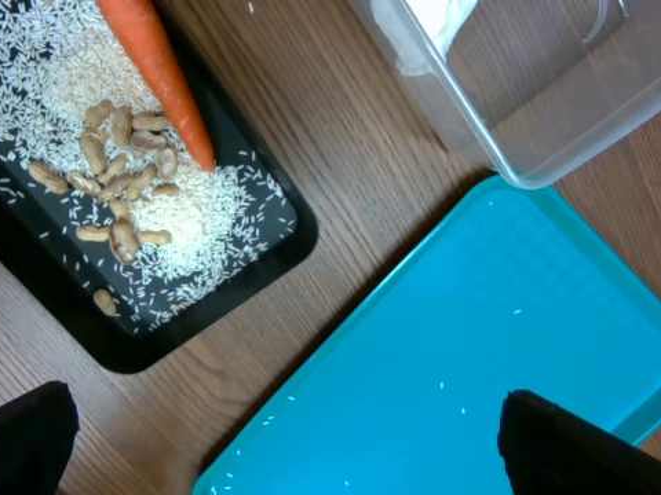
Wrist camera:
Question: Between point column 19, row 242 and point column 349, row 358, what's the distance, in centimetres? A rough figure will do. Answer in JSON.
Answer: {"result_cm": 27}

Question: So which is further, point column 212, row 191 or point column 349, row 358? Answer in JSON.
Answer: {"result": "point column 349, row 358"}

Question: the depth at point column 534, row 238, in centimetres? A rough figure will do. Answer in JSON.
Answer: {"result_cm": 38}

